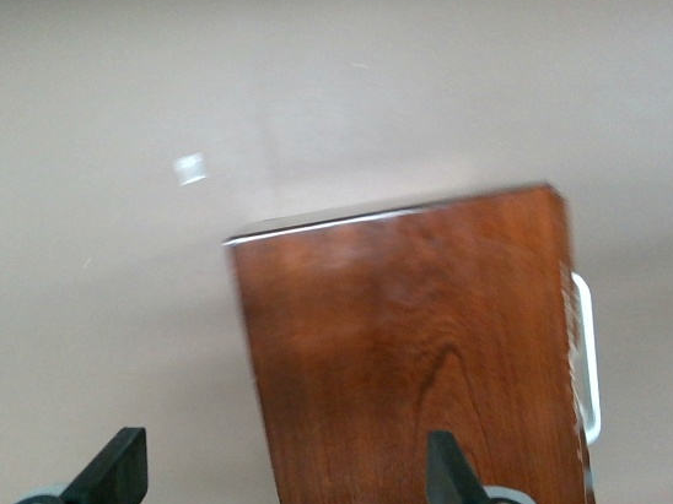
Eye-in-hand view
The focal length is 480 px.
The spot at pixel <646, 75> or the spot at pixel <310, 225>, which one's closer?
The spot at pixel <310, 225>, by the look of it.

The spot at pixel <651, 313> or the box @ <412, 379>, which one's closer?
The box @ <412, 379>, by the look of it.

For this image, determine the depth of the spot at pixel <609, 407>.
62.8 cm or so.

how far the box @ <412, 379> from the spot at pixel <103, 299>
It's about 38.3 cm.

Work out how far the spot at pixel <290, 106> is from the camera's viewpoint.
Its depth is about 54.8 cm.

